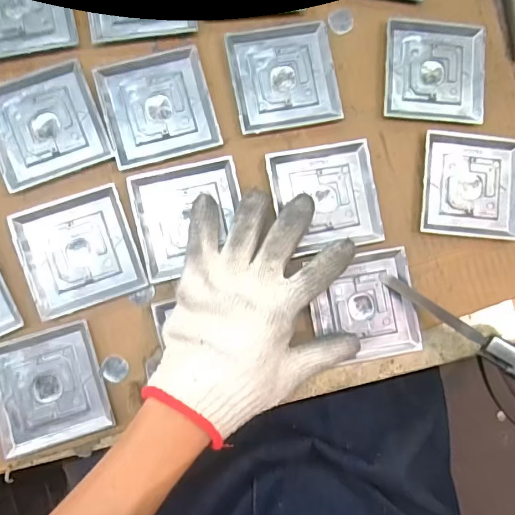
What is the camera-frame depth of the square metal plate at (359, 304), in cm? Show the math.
Edges: (357, 253), (376, 359)
Real size across the view ≈ 9.2 cm
Size in pixels = √((376 − 357)² + (359 − 253)²) = 108 px
Focal length ≈ 440 px
Distance from the camera = focal length × real size / size in pixels = 440 × 9.2 / 108 = 37.5 cm
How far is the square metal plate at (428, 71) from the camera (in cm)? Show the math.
Edges: (434, 21), (434, 121)
Real size across the view ≈ 9.0 cm
Size in pixels = 121 − 21 = 100 px
Distance from the camera = focal length × real size / size in pixels = 440 × 9.0 / 100 = 39.6 cm
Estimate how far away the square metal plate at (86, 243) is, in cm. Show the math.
Edges: (22, 269), (132, 233)
Real size across the view ≈ 9.6 cm
Size in pixels = √((132 − 22)² + (269 − 233)²) = 116 px
Distance from the camera = focal length × real size / size in pixels = 440 × 9.6 / 116 = 36.4 cm
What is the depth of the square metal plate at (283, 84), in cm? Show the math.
Edges: (274, 26), (293, 128)
Real size across the view ≈ 9.1 cm
Size in pixels = √((293 − 274)² + (128 − 26)²) = 104 px
Distance from the camera = focal length × real size / size in pixels = 440 × 9.1 / 104 = 38.5 cm
